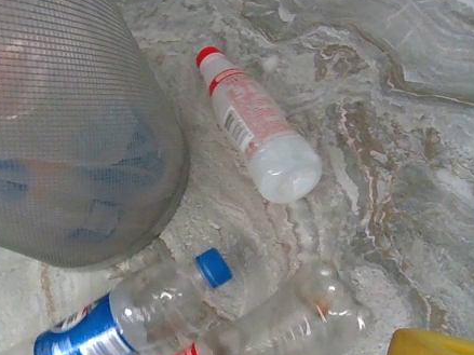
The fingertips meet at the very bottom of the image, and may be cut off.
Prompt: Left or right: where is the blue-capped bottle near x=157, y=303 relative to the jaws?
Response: left

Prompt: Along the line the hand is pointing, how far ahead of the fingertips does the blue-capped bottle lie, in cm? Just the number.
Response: 21.0

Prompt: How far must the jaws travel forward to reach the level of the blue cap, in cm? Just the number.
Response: 21.4

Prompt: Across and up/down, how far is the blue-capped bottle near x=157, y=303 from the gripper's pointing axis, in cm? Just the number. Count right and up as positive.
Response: [-1.6, -16.2]

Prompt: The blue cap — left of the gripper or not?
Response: no

